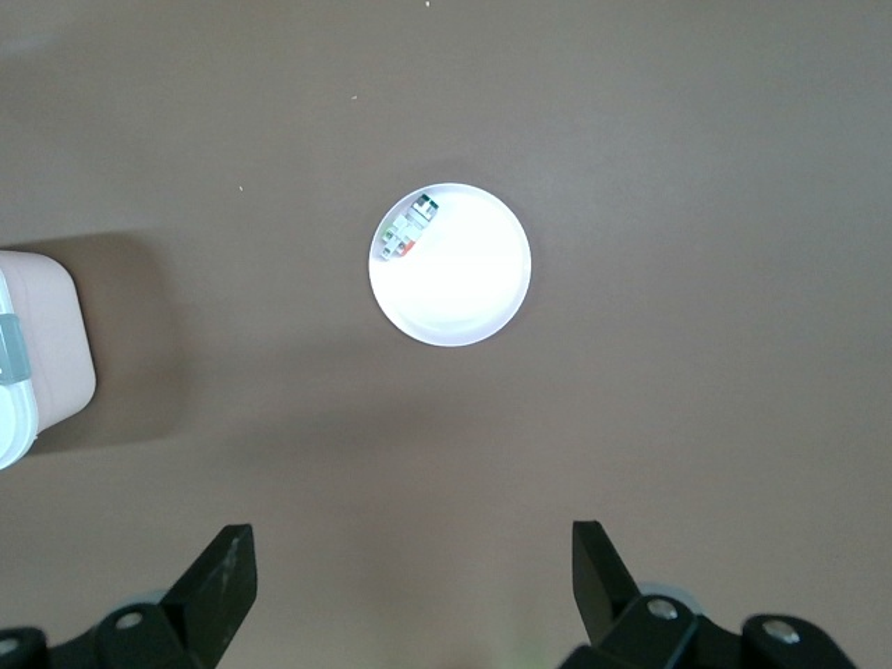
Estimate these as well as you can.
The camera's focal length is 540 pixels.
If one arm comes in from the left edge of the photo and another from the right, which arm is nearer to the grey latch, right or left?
left

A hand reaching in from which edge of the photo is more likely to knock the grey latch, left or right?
left

